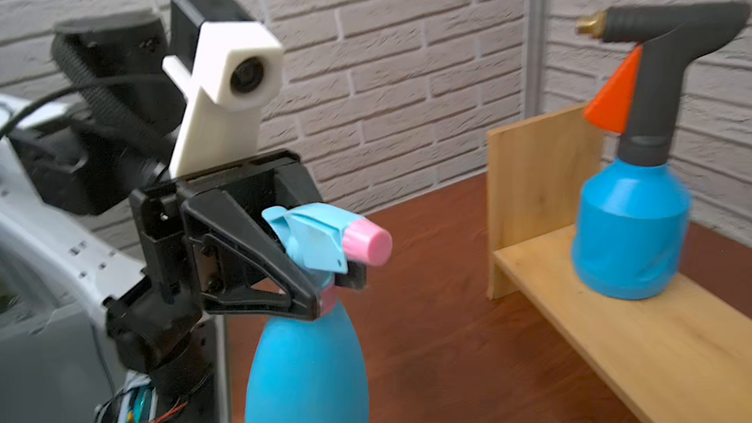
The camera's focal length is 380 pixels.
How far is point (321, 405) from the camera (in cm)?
21.6
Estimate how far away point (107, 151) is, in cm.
27.1
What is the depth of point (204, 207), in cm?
19.2
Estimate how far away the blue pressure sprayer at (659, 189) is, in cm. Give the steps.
True span: about 24.2 cm
Edge pixels: (657, 294), (664, 6)
Span in pixels = sqrt((664 - 657)^2 + (294 - 6)^2) = 288 px
Depth = focal length * true span / span in pixels = 380 * 24.2 / 288 = 31.9 cm
